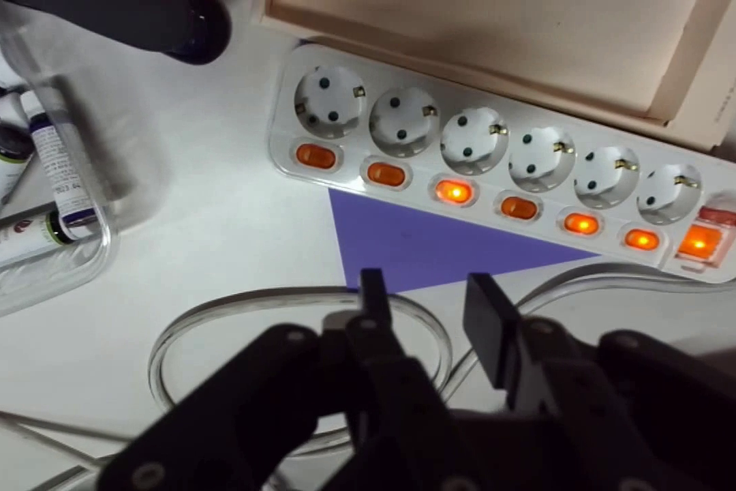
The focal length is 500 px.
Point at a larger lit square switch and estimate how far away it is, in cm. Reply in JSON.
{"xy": [700, 241], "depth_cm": 31.5}
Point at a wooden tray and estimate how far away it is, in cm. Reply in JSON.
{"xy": [682, 68], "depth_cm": 29.7}
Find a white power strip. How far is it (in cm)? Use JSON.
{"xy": [281, 140], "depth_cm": 27.8}
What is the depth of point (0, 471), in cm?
39.7
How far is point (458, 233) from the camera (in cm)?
34.3
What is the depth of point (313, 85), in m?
0.281
